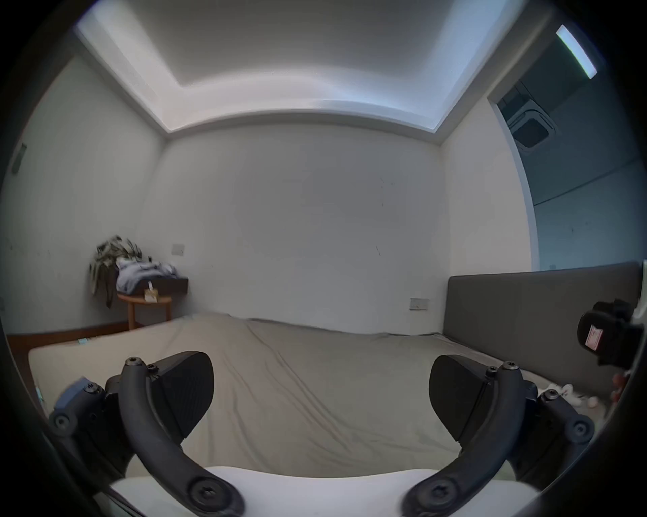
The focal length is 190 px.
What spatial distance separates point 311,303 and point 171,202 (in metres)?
1.762

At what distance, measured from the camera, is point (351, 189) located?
153.2 centimetres

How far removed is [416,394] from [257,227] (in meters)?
1.523

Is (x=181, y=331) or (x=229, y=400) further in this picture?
(x=181, y=331)

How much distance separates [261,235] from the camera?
1503 millimetres

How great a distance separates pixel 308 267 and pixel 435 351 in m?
1.087

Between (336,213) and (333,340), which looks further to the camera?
(336,213)

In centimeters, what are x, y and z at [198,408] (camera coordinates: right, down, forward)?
(-5.6, 6.7, 5.6)

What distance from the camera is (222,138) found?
1592 millimetres

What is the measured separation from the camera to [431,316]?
142.0 cm

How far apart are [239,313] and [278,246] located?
646 mm

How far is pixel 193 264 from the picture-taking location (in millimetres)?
1483

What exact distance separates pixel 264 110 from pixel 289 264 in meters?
1.545

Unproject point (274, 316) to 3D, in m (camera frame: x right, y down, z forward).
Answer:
(-0.389, 0.452, 1.446)

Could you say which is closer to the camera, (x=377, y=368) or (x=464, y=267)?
(x=377, y=368)

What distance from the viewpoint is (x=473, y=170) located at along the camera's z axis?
3.638ft

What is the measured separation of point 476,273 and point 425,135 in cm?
141.4

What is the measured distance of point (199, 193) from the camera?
5.050ft

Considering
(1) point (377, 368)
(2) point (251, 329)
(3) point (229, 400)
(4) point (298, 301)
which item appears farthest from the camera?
(4) point (298, 301)

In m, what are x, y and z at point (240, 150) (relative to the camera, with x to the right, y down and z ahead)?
(-0.816, -1.074, 1.575)

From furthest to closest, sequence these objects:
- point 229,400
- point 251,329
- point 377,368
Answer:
point 251,329 > point 377,368 > point 229,400

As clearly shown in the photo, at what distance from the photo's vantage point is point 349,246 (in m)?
1.488

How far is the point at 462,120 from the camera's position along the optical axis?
112.5cm
